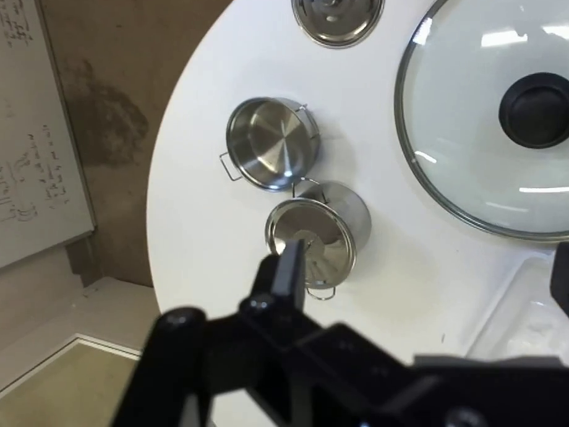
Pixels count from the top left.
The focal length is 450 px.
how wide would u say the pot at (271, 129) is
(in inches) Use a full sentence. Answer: For the pot at (271, 129), the width is 3.9 inches.
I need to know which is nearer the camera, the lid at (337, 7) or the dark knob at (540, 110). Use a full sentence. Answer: Weighing the lid at (337, 7) against the dark knob at (540, 110) for camera distance, the nearer is the dark knob.
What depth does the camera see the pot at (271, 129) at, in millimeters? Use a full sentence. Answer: The depth of the pot at (271, 129) is 489 millimeters.
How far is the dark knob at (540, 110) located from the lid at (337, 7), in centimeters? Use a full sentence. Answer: The dark knob at (540, 110) and the lid at (337, 7) sit about 21.0 centimeters from each other.
